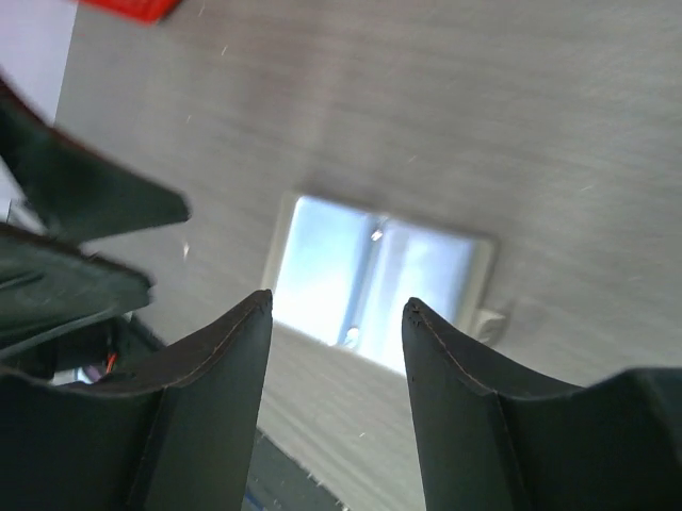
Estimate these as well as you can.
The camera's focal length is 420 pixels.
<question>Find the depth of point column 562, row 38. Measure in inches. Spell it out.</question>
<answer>Nine inches</answer>
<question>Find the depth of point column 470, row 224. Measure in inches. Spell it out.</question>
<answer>Ten inches</answer>
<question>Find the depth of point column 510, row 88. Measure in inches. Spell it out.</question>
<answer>Ten inches</answer>
